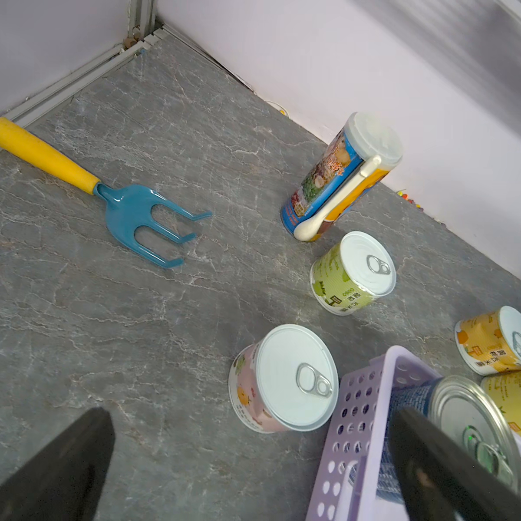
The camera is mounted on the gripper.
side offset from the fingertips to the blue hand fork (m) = left: 0.119
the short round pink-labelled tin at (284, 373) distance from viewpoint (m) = 0.232
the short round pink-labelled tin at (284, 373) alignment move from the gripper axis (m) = right: 0.030 and down: 0.094
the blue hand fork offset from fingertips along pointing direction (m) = 0.232
